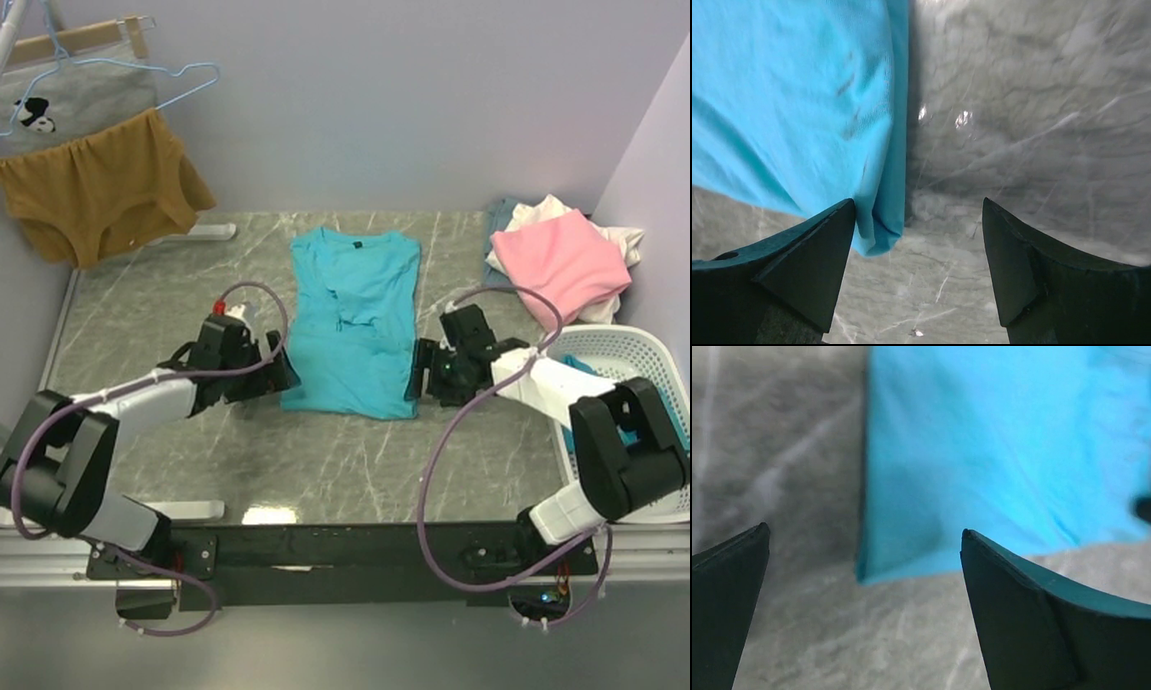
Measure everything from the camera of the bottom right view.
1. How far off are the gripper fingertips from the t-shirt at 981,425?
~4.0 inches.
